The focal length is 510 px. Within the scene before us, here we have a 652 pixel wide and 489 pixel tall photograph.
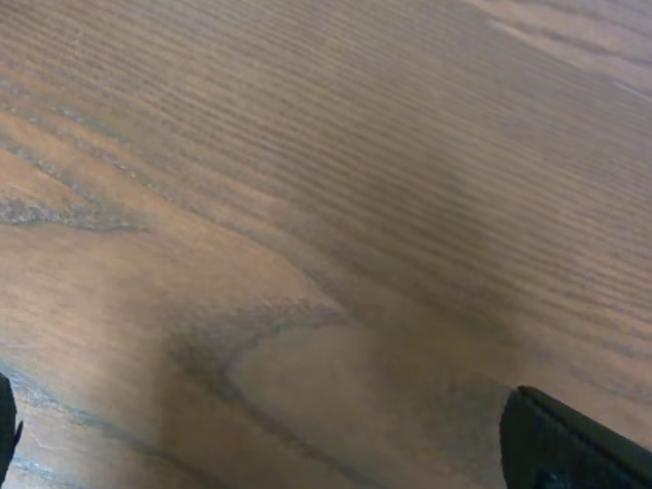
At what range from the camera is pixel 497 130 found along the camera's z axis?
0.25 meters

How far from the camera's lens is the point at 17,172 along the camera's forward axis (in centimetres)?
16.3

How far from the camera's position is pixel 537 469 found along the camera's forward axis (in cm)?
9.0

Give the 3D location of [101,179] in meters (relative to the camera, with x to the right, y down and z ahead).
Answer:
(-0.081, -0.023, 0.173)

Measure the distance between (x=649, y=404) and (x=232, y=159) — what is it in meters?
0.20

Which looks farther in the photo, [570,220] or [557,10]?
[557,10]

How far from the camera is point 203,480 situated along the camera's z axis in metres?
0.15

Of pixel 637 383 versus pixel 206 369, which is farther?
pixel 637 383

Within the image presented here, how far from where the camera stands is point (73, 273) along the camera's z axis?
160mm

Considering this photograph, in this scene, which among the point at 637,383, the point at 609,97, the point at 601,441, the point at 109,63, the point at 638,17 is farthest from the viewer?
the point at 638,17

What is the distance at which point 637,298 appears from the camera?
242 millimetres

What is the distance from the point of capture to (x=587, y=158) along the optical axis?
10.39 inches

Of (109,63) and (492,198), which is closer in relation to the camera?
(109,63)

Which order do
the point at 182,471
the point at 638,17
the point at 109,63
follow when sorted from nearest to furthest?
the point at 182,471
the point at 109,63
the point at 638,17

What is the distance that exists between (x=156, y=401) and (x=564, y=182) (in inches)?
8.11

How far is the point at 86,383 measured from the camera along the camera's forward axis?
0.15 meters

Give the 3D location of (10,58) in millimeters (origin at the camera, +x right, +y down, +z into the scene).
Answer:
(-120, -71, 176)

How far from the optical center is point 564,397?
0.21 metres

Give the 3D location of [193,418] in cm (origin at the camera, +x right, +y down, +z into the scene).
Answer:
(-4.3, 5.6, 15.9)

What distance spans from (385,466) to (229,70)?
16.4 centimetres

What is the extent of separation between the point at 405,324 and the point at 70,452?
12.3 centimetres

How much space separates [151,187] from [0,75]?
7.1 cm

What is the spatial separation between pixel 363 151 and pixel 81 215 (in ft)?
0.38
